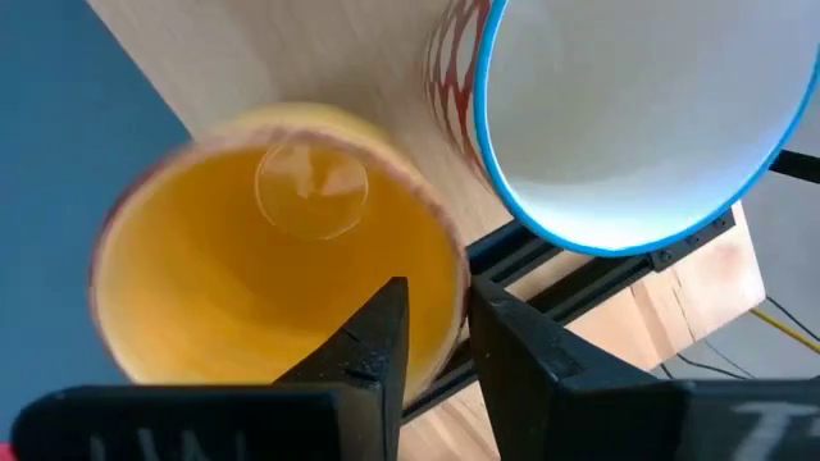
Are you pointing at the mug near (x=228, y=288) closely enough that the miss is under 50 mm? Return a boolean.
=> False
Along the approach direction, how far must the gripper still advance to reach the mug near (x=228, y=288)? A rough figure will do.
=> Roughly 3 cm
